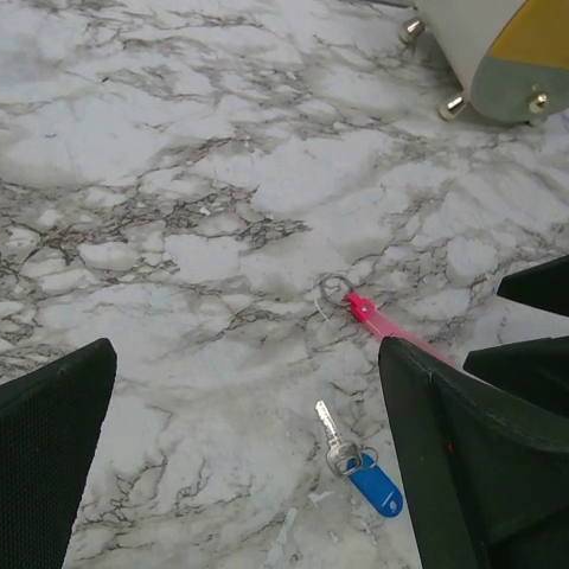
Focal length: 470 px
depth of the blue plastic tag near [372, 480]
0.316 m.
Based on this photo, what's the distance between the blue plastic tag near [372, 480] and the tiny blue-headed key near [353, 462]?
0.017 m.
